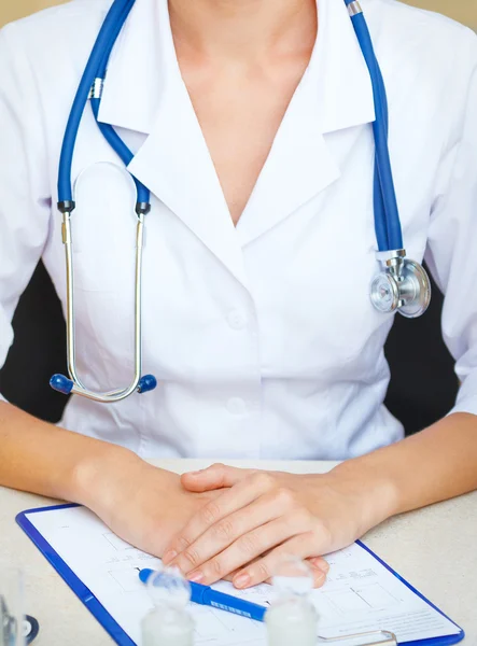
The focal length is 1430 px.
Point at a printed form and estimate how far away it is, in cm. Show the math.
Pixel: (334, 604)
Edge pixels: (27, 517), (457, 627)
Size in pixels = sqrt((457 - 27)^2 + (627 - 517)^2) = 444 px
Actual size: about 31.2 cm
Depth = focal length * actual size / size in pixels = 1430 * 31.2 / 444 = 100.5 cm
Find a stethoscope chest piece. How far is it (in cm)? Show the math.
Pixel: (401, 285)
Edge pixels: (384, 252), (415, 318)
Size in pixels = sqrt((415 - 384)^2 + (318 - 252)^2) = 73 px
Actual size: about 6.3 cm
Depth = focal length * actual size / size in pixels = 1430 * 6.3 / 73 = 123.4 cm
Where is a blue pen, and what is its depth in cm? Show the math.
Pixel: (218, 599)
Edge pixels: (139, 573), (264, 615)
Size in pixels = sqrt((264 - 139)^2 + (615 - 573)^2) = 132 px
Actual size: about 9.0 cm
Depth = focal length * actual size / size in pixels = 1430 * 9.0 / 132 = 97.5 cm
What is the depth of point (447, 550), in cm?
108.6
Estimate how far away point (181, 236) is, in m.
1.27
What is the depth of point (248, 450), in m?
1.32
